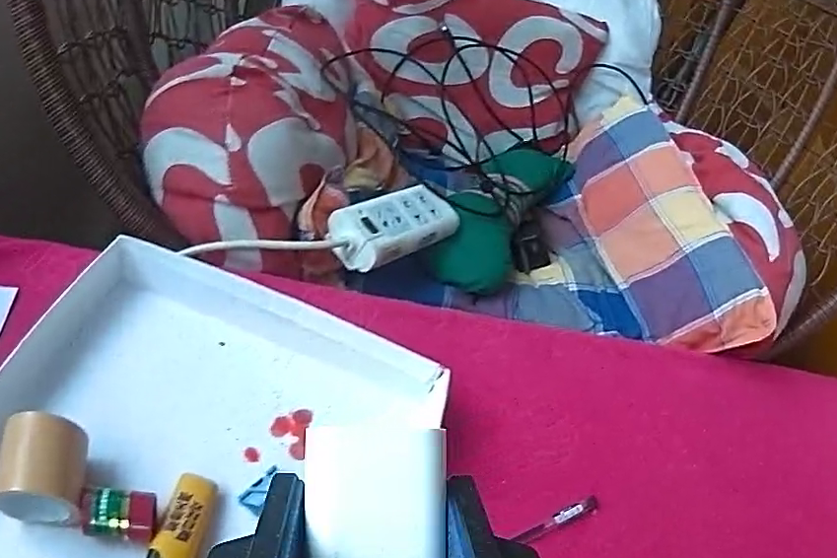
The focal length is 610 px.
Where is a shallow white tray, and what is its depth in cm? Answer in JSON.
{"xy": [141, 288], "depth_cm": 42.3}
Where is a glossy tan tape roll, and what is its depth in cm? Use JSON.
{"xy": [39, 467], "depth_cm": 27.8}
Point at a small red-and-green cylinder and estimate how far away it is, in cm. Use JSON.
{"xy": [118, 512], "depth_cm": 29.6}
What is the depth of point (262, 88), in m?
0.485
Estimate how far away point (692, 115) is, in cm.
77.4
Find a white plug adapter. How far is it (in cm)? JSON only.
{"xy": [375, 517], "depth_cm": 10.3}
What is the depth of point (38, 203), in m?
0.759
